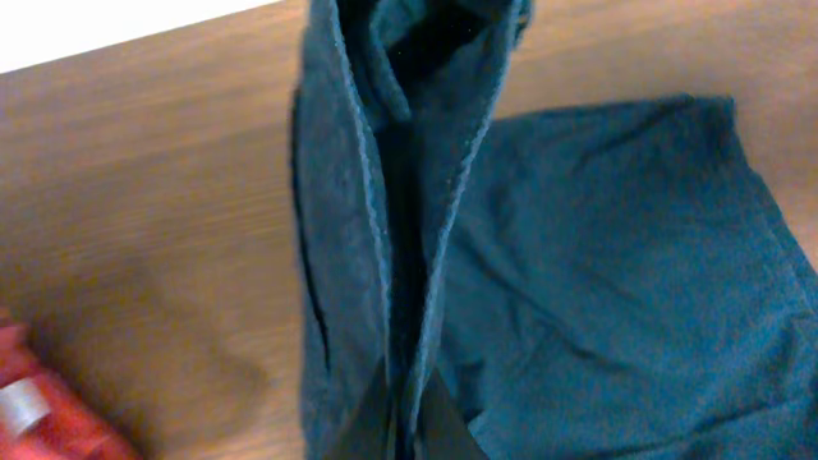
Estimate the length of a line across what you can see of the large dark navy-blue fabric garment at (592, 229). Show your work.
Actual size ≈ 34.5 cm
Edges: (299, 229), (786, 229)
Size in pixels = 786 - 299 = 487 px
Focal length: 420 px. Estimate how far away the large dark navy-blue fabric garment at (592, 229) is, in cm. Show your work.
Depth = focal length * actual size / size in pixels = 420 * 34.5 / 487 = 29.8 cm
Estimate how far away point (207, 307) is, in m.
0.31
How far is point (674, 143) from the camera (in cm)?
31.2
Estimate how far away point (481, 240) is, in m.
0.30
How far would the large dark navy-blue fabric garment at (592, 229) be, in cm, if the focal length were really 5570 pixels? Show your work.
Depth = focal length * actual size / size in pixels = 5570 * 34.5 / 487 = 394.6 cm
